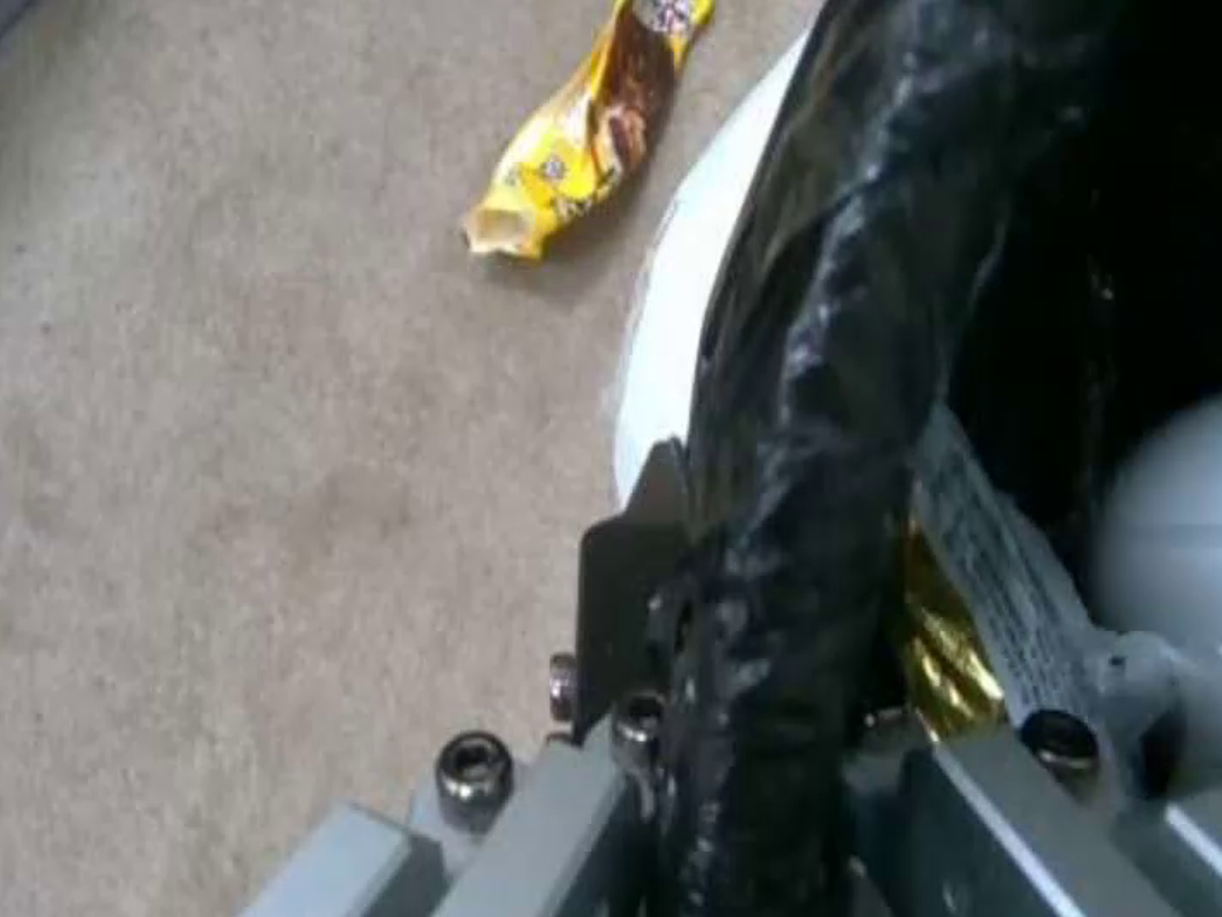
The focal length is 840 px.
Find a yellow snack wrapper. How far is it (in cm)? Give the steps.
Location: (588, 138)
Endpoints: (575, 69), (662, 118)
Apparent span = sqrt((662 - 575)**2 + (118 - 69)**2) = 100 px
True span ~ 5.3 cm
Distance = focal length * true span / apparent span = 840 * 5.3 / 100 = 44.5 cm
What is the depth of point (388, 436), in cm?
44.3
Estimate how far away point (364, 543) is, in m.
0.429
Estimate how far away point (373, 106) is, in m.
0.501
